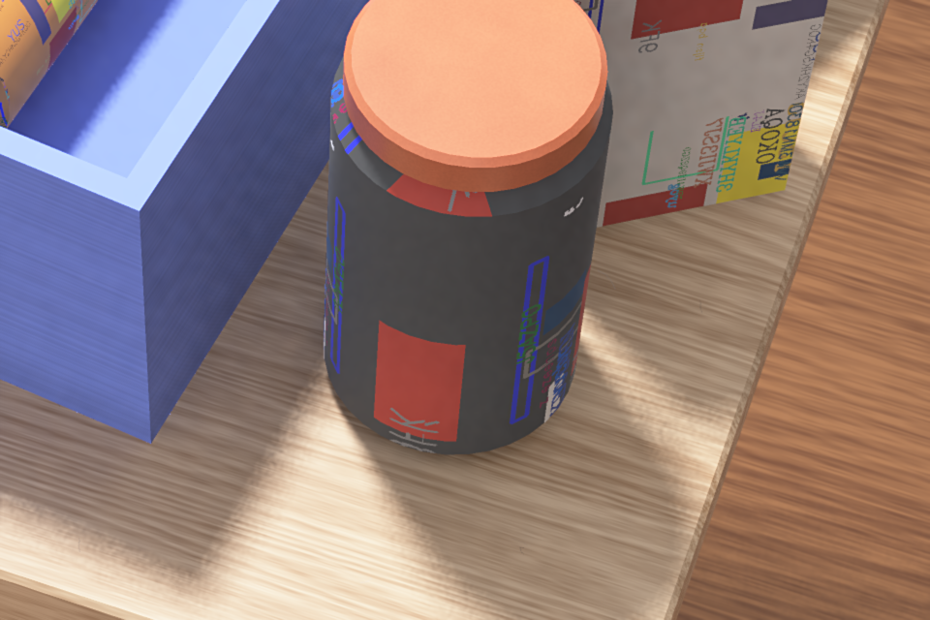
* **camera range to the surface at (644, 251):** 40.4 inches
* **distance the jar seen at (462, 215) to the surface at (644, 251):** 6.6 inches
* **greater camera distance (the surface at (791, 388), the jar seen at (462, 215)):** The surface at (791, 388)
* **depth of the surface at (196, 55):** 41.7 inches
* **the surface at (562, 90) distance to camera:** 34.3 inches
